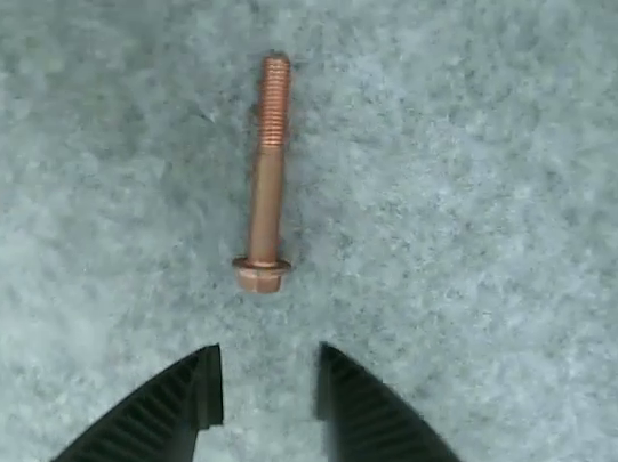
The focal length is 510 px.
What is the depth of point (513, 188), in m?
0.174
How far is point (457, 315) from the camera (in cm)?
19.0
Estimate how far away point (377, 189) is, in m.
0.176
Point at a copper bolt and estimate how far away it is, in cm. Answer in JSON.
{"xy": [265, 172], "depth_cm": 16.9}
